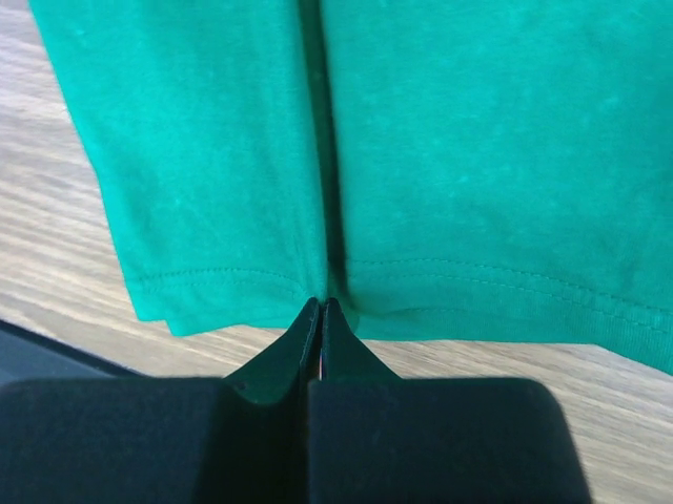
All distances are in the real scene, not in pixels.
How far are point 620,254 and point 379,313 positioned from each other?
8.5 cm

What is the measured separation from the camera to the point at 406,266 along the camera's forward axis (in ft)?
0.502

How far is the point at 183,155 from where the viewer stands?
157mm

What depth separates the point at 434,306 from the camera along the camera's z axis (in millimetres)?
157

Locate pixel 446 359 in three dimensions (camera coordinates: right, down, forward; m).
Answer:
(0.044, 0.044, 0.170)

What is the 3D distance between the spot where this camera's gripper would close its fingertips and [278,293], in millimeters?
33

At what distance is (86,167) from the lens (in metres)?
0.178

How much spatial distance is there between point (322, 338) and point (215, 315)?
100 mm

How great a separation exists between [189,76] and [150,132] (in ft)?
0.096

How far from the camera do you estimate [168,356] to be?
0.221 meters

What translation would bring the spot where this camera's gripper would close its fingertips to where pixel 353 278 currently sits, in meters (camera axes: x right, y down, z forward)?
(0.012, -0.010, 0.011)

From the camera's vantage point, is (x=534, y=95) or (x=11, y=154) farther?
(x=11, y=154)

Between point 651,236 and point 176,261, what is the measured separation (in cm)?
17.7

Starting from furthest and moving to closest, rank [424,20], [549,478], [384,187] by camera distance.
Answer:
1. [384,187]
2. [424,20]
3. [549,478]

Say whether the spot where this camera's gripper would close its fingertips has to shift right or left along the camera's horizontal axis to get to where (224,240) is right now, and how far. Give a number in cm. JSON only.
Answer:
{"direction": "left", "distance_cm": 4.1}

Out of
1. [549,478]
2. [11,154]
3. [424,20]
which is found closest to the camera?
[549,478]

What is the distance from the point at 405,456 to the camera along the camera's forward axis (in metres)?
0.030

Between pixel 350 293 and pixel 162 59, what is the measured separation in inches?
4.23

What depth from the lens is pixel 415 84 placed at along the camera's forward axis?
0.124 m

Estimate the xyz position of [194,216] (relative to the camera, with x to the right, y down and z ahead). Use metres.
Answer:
(-0.060, -0.015, 0.169)

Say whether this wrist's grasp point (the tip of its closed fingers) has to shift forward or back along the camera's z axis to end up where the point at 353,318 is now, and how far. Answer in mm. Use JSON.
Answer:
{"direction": "forward", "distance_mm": 19}

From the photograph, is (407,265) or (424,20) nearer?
(424,20)

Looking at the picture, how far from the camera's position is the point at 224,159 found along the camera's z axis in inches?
6.03

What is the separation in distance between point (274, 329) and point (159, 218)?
70mm

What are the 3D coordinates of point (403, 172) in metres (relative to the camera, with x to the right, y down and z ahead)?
(0.021, -0.027, 0.137)

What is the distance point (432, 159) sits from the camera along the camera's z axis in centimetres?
13.2

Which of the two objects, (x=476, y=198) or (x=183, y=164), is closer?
(x=476, y=198)
